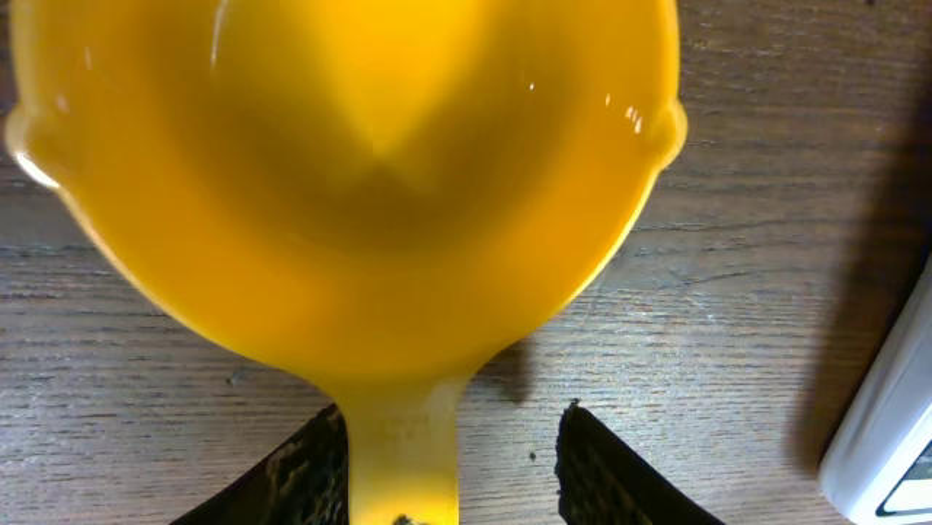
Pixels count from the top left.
how far till the fingertips are even with the scale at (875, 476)
[inches] Number only.
Answer:
0.4
Need the vertical delta between the gripper's pointing axis and the scale in end-effector coordinates. [inches] Number only. Count up as positive.
Answer:
-1.1
Sideways and up-down adjustment to point the claw at the yellow scoop, in inches? Number only. Count right and up as positive.
Answer:
[-0.7, 2.0]
